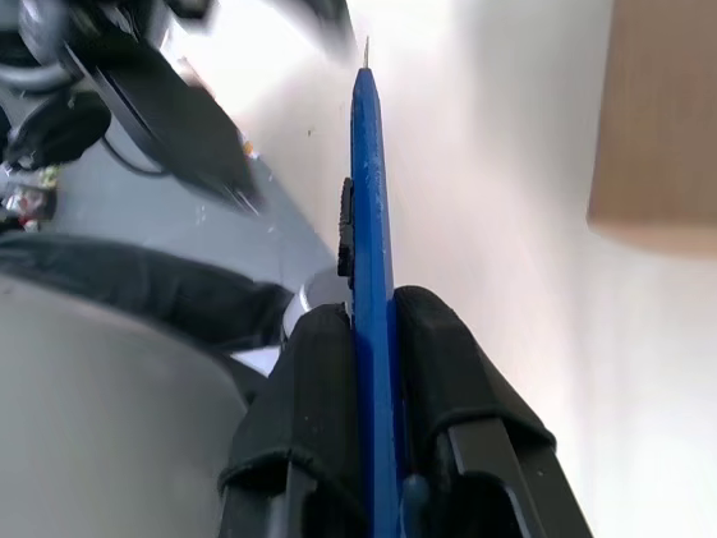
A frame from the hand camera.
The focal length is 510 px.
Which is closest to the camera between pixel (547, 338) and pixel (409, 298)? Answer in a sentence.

Comparing how far pixel (547, 338) and pixel (409, 298) are from the camera, the nearer is pixel (409, 298).

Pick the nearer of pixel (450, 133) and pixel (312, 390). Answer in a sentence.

Weighing pixel (450, 133) against pixel (312, 390) for camera distance, the nearer is pixel (312, 390).

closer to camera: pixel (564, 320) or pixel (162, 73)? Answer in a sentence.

In this photo, of pixel (564, 320) and pixel (162, 73), the one closer to the camera is pixel (162, 73).

